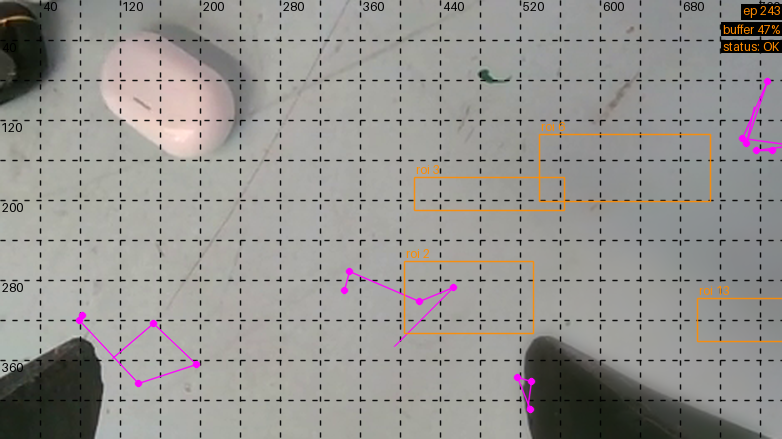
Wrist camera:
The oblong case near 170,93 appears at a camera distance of 12 inches.
